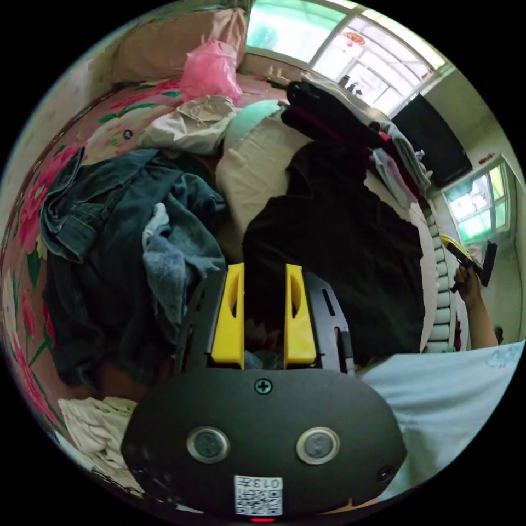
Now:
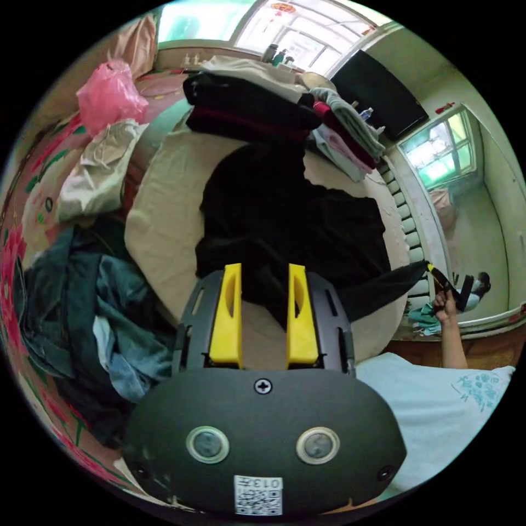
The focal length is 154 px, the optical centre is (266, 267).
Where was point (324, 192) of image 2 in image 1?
[379, 200]
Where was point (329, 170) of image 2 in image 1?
[382, 189]
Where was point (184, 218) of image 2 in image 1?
[274, 171]
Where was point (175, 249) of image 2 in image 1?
[262, 186]
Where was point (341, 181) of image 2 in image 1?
[391, 201]
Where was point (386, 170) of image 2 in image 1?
[429, 213]
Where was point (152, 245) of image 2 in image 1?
[242, 177]
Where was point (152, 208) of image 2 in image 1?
[248, 155]
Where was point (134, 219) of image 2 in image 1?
[232, 155]
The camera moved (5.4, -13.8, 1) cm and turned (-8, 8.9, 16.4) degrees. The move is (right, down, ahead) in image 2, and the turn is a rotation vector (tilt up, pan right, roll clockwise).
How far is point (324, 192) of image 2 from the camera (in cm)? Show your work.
Same point in image 1: (379, 200)
Lens distortion: too large to triangulate
Depth ~ 37.0 cm
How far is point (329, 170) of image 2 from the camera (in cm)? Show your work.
Same point in image 1: (382, 189)
Lens distortion: too large to triangulate
Depth ~ 45.6 cm
